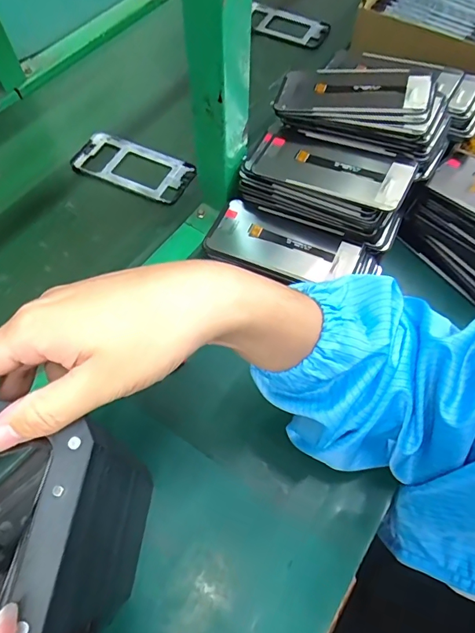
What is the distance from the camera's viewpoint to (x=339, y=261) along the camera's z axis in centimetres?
44.1

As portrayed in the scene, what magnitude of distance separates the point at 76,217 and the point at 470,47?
557 millimetres

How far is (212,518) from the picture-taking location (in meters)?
0.376

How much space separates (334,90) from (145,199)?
0.847 ft

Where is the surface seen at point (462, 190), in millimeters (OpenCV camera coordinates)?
(240, -134, 460)

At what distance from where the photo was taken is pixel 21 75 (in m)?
0.638

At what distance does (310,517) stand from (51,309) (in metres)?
0.292

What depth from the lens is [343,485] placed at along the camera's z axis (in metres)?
0.390

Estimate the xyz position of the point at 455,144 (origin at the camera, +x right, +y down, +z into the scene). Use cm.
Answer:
(24.2, -19.1, 47.9)

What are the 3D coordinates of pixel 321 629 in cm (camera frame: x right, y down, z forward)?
(6.6, 24.6, 33.8)

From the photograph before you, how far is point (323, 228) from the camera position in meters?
0.465

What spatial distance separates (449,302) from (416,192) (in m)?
0.129

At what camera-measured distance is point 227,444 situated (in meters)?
0.403

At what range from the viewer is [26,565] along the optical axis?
0.631 ft

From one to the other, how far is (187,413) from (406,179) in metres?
0.310

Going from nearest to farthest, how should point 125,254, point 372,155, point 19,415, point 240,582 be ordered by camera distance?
point 19,415, point 240,582, point 372,155, point 125,254

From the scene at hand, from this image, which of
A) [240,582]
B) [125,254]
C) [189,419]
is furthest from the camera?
[125,254]

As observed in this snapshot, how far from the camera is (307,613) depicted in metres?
0.344

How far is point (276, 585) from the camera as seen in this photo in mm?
353

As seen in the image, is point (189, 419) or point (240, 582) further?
point (189, 419)

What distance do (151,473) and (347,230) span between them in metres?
0.307

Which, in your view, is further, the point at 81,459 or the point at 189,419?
the point at 189,419

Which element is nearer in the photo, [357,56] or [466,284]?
[466,284]
